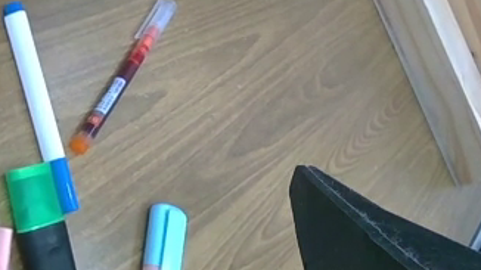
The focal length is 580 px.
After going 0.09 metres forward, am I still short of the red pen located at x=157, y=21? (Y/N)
Y
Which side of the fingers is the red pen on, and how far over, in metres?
Close to 0.007 metres right.
